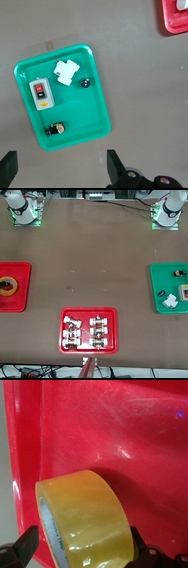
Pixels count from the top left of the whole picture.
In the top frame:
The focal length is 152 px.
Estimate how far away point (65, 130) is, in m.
0.562
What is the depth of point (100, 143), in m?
0.577
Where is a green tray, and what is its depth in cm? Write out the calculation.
Position in the image: (98, 98)
Edges: (50, 52), (75, 144)
Size in pixels = √((75 − 50)² + (144 − 52)²) = 95 px
Actual size ≈ 33.2 cm
Distance from the camera = focal length × actual size / size in pixels = 152 × 33.2 / 95 = 53.1 cm
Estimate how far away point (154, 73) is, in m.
0.528
